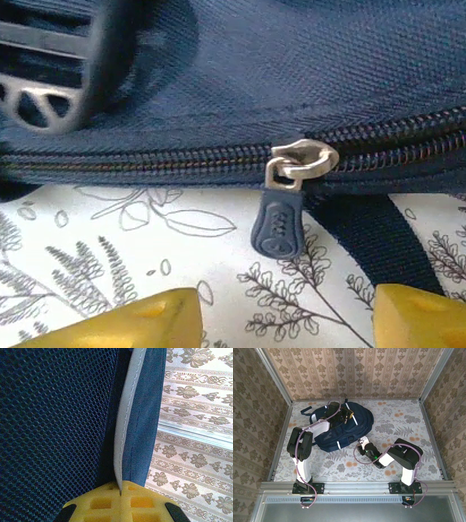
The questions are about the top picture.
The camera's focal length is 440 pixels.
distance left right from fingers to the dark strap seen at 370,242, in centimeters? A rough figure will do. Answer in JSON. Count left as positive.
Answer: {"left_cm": -2}
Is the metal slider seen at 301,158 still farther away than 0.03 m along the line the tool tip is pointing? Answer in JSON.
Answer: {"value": false}
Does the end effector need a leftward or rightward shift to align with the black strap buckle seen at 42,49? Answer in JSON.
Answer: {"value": "left"}
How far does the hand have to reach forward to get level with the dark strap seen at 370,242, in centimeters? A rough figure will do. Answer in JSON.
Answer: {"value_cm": 3}
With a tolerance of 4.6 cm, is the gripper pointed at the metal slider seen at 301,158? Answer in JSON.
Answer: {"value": true}
